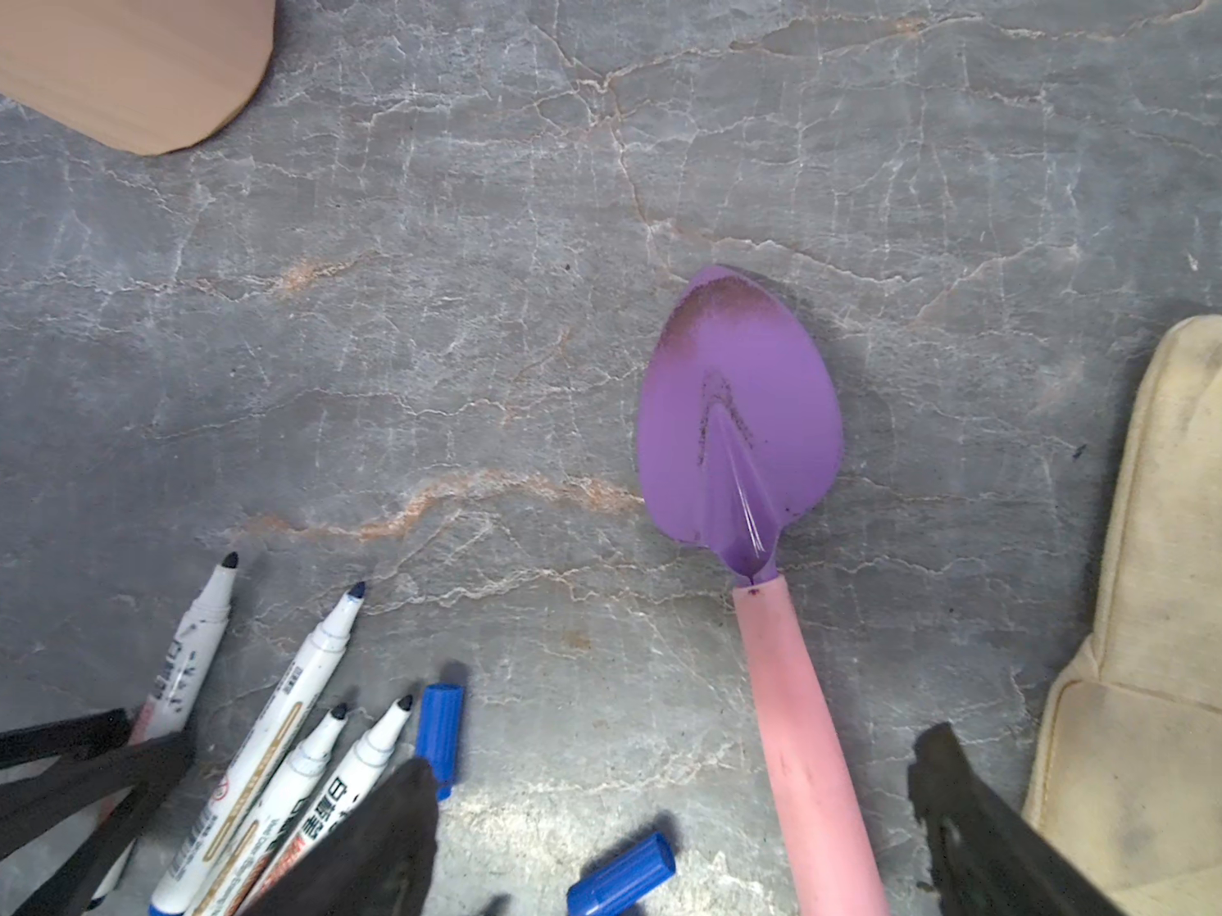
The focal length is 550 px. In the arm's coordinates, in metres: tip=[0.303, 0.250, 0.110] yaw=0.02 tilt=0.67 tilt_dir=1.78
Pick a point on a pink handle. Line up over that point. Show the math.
Pink handle: pixel (838, 882)
Going straight down, the gripper lands at: (717, 686)
Error right in the image ≈ 0.035 m
Error up in the image ≈ -0.045 m
Image right, in the arm's axes = (cos(yaw), sin(yaw)) = (cos(0.02), sin(0.02)) = (1.000, 0.020)
Image up, in the arm's axes = (-sin(yaw), cos(yaw)) = (-0.020, 1.000)
Move = error right * image right + error up * image up = 0.035 * (1.000, 0.020) + (-0.045) * (-0.020, 1.000) = (0.036, -0.044) m
New position = tip + move = (0.303, 0.250) + (0.036, -0.044) = (0.339, 0.206) m
Distance to move = sqrt(0.036^2 + (-0.044)^2) = 0.057 m
Lined up before the move (within 0.02 m)? 0.057 >= 0.02, so no
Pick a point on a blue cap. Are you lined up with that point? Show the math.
Blue cap: pixel (602, 895)
Going straight down, the gripper lands at: (717, 686)
Error right in the image ≈ -0.036 m
Error up in the image ≈ -0.058 m
Image right, in the arm's axes = (cos(yaw), sin(yaw)) = (cos(0.02), sin(0.02)) = (1.000, 0.020)
Image up, in the arm's axes = (-sin(yaw), cos(yaw)) = (-0.020, 1.000)
Move = error right * image right + error up * image up = -0.036 * (1.000, 0.020) + (-0.058) * (-0.020, 1.000) = (-0.035, -0.059) m
New position = tip + move = (0.303, 0.250) + (-0.035, -0.059) = (0.268, 0.191) m
Distance to move = sqrt((-0.035)^2 + (-0.059)^2) = 0.069 m
Lined up (within 0.02 m)? 0.069 >= 0.02, so no
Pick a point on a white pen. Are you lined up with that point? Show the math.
White pen: pixel (291, 701)
Going straight down, the gripper lands at: (717, 686)
Error right in the image ≈ -0.151 m
Error up in the image ≈ -0.006 m
Image right, in the arm's axes = (cos(yaw), sin(yaw)) = (cos(0.02), sin(0.02)) = (1.000, 0.020)
Image up, in the arm's axes = (-sin(yaw), cos(yaw)) = (-0.020, 1.000)
Move = error right * image right + error up * image up = -0.151 * (1.000, 0.020) + (-0.006) * (-0.020, 1.000) = (-0.151, -0.009) m
New position = tip + move = (0.303, 0.250) + (-0.151, -0.009) = (0.152, 0.241) m
Distance to move = sqrt((-0.151)^2 + (-0.009)^2) = 0.151 m
Lined up (within 0.02 m)? 0.151 >= 0.02, so no
